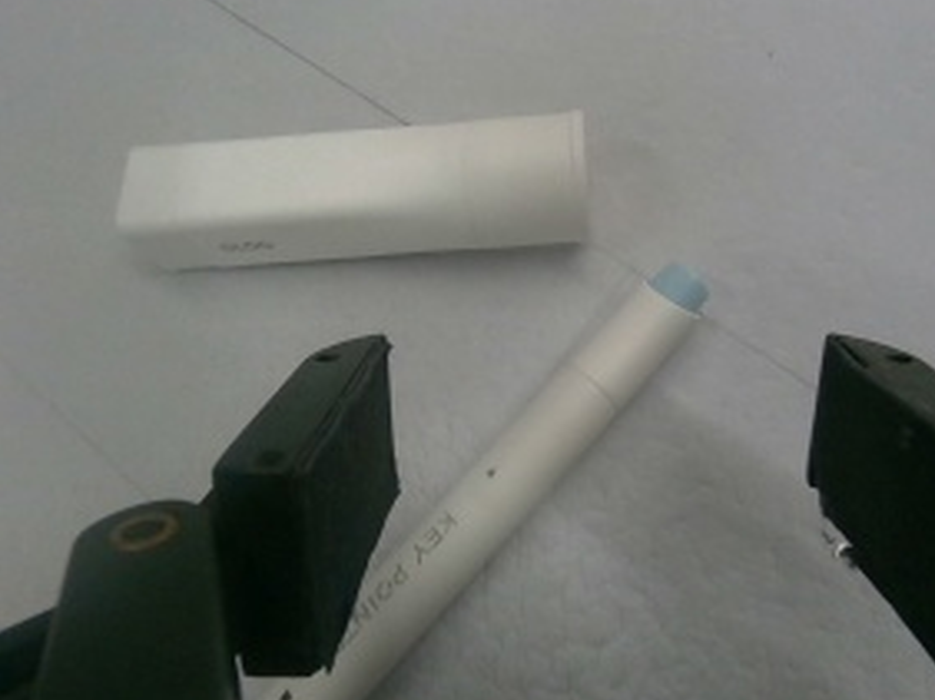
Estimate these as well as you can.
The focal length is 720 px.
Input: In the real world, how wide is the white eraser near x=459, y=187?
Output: approximately 2.2 centimeters
